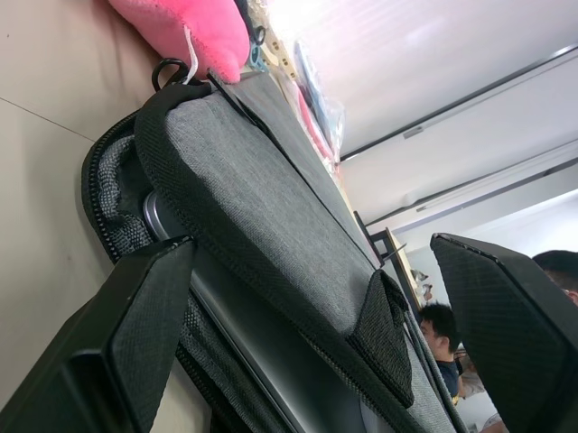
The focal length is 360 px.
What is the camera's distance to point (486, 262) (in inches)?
2.99

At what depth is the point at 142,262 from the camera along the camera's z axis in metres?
0.073

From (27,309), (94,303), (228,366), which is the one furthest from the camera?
(228,366)

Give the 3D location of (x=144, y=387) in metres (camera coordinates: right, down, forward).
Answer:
(-0.027, 0.033, 0.066)

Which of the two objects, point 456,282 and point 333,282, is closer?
point 456,282

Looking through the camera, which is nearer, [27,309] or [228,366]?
[27,309]

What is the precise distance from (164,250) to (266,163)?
9.8 cm

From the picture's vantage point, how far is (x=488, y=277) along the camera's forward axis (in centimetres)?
7.5

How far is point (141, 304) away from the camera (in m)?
0.066

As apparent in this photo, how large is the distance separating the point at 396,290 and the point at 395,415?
0.066 metres

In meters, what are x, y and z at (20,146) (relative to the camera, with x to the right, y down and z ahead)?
(-0.083, -0.022, 0.109)

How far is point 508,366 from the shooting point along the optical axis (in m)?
0.069

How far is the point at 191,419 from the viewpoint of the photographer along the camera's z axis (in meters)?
0.117

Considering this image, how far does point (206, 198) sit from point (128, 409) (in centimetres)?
6.0

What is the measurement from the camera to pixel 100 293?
65 millimetres

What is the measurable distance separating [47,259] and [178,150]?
0.158 ft

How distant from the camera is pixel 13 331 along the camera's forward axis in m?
0.083
